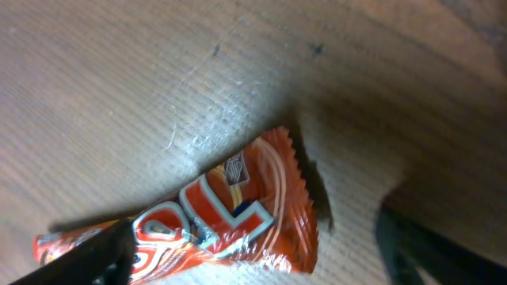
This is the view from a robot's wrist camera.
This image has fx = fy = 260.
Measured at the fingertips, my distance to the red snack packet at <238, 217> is 1.0 centimeters.
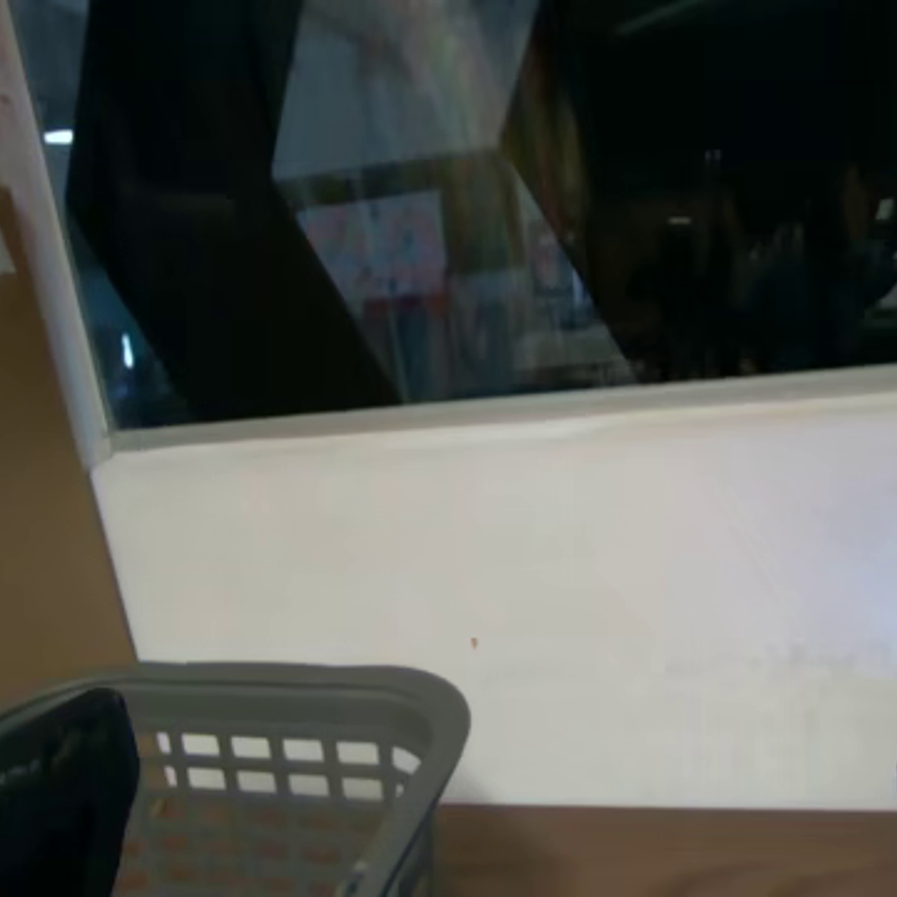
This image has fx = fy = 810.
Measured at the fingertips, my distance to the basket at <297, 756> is 43.1 centimeters.
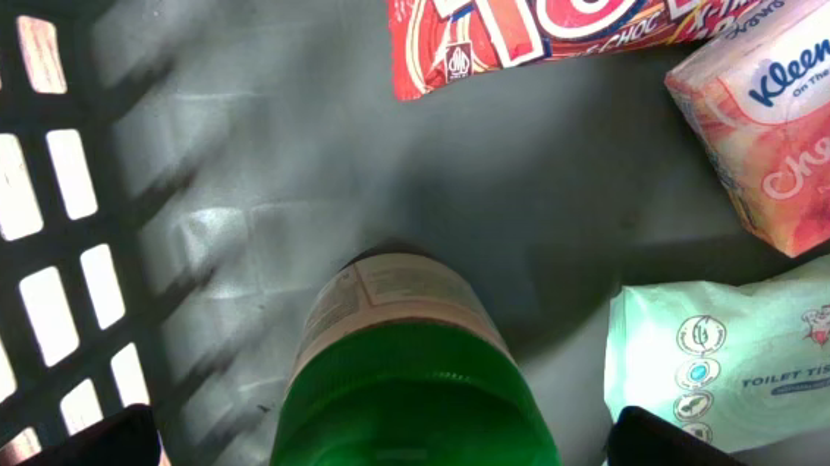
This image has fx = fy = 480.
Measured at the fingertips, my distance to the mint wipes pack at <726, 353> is 13.3 centimeters.
